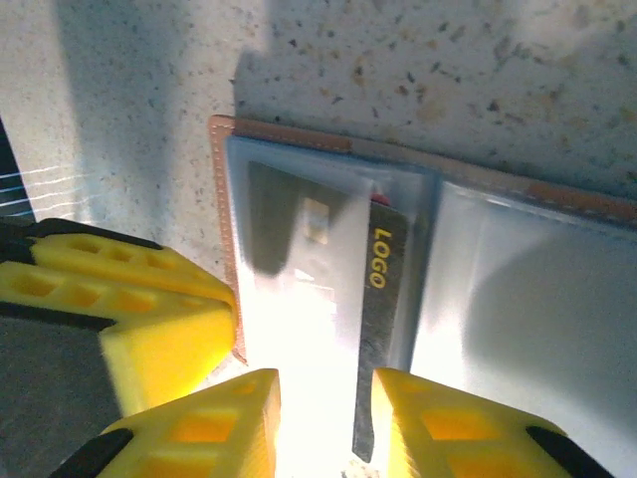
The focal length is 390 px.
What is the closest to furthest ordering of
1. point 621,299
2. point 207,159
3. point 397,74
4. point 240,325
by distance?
1. point 621,299
2. point 397,74
3. point 207,159
4. point 240,325

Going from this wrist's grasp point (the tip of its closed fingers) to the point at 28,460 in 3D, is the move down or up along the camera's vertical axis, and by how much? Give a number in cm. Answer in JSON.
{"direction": "down", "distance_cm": 1.9}

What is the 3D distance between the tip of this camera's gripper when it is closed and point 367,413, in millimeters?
28

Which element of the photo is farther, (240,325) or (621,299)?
(240,325)

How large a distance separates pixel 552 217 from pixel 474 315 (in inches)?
0.99

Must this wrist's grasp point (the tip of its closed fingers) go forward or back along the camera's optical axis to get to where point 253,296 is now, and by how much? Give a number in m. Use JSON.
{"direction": "forward", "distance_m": 0.044}

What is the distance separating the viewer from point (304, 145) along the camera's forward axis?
0.107 m

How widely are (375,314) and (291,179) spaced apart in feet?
0.134

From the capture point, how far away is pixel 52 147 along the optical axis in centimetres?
31.5

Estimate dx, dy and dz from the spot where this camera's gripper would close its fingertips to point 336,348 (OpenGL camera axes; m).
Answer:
(0.003, 0.005, -0.018)

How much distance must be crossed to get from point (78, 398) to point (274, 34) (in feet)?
0.345

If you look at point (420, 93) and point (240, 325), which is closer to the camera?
point (420, 93)

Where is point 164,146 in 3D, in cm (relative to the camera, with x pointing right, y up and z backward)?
(-6.9, 4.3, -17.3)

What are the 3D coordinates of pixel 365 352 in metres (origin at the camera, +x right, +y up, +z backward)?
(0.012, -0.029, -0.103)

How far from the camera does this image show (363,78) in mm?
90

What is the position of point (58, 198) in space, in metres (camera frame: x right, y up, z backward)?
(-0.245, 0.042, -0.361)

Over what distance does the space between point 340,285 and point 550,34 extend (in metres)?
0.068

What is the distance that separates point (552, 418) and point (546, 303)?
0.024m

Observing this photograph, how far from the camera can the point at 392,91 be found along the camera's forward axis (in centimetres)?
8.6

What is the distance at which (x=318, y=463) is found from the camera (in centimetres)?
16.8

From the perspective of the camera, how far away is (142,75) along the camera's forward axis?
0.543ft

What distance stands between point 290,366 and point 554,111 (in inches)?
4.24

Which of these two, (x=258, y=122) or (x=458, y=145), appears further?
(x=258, y=122)

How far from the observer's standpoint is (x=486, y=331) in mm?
79

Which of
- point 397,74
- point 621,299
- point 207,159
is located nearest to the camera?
point 621,299

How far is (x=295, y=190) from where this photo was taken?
10.3cm

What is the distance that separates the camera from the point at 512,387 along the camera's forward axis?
0.079 m
